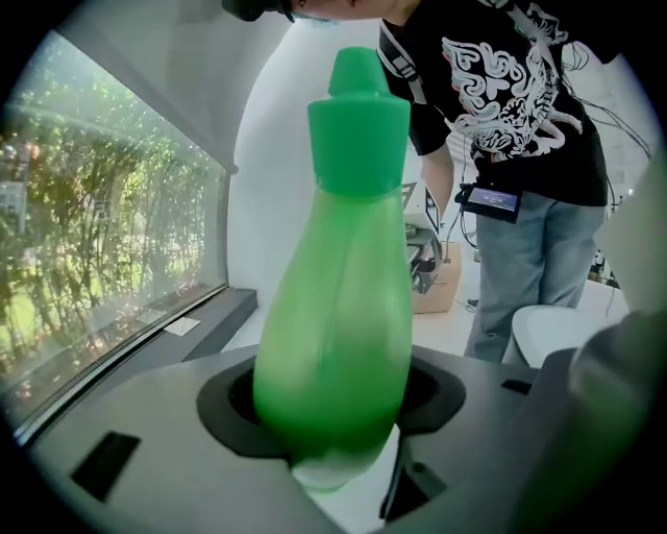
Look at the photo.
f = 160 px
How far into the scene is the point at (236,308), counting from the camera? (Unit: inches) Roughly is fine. Around 10 inches
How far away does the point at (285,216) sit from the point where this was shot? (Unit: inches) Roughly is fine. Around 13 inches
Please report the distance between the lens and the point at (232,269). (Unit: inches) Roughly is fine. Around 13 inches
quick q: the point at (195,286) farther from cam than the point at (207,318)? Yep
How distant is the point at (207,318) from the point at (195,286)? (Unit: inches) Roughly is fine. Around 5 inches
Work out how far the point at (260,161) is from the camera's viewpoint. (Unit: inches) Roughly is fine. Around 12 inches
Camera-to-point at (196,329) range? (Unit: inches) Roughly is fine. Around 7 inches
